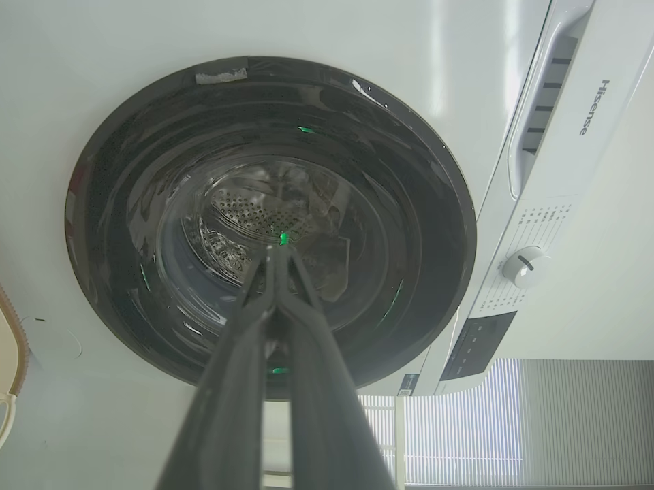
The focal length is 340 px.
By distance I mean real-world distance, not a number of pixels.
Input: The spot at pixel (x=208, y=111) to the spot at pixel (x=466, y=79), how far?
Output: approx. 10.1 in
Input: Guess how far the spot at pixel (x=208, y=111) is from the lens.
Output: approx. 12.4 in
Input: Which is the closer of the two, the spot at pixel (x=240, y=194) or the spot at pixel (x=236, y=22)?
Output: the spot at pixel (x=236, y=22)
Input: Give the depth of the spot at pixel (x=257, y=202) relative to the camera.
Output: approx. 17.6 in
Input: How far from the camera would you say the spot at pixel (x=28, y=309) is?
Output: approx. 19.6 in
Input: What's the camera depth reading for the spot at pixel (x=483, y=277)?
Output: approx. 19.8 in
